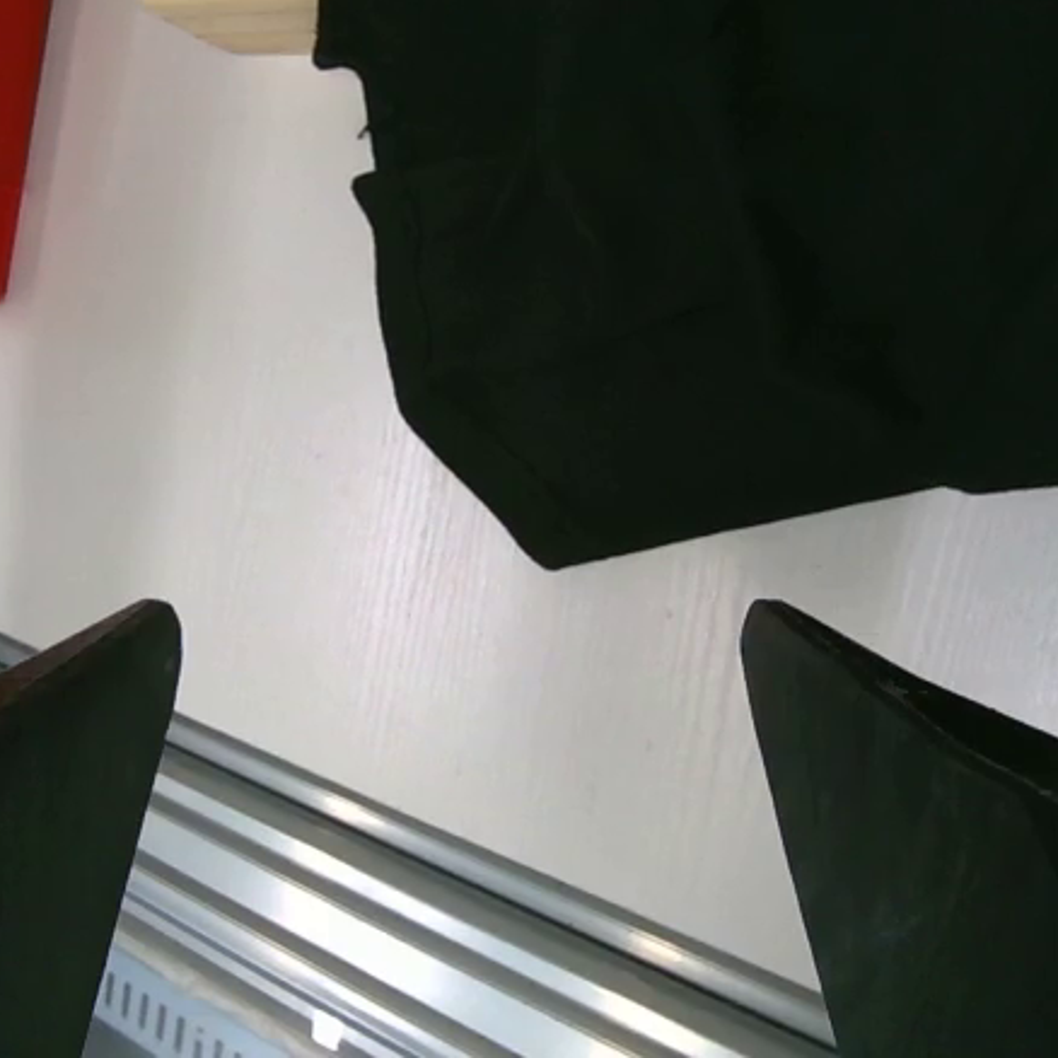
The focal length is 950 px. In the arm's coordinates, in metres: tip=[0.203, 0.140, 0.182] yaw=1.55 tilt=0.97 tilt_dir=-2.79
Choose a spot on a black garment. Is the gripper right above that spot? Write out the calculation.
Black garment: pixel (781, 211)
Going straight down, the gripper lands at: (718, 555)
Gap right in the picture ≈ 0.027 m
Gap up in the picture ≈ 0.095 m
Picture right, in the arm's axes = (cos(yaw), sin(yaw)) = (cos(1.55), sin(1.55)) = (0.021, 1.000)
Picture up, in the arm's axes = (-sin(yaw), cos(yaw)) = (-1.000, 0.021)
Move = gap right × picture right + gap up × picture up = 0.027 × (0.021, 1.000) + 0.095 × (-1.000, 0.021) = (-0.094, 0.029) m
Target = tip + move = (0.203, 0.140) + (-0.094, 0.029) = (0.109, 0.169) m
Length of the move = √((-0.094)² + 0.029²) = 0.098 m
Lined up (within 0.02 m)? 0.098 ≥ 0.02, so no
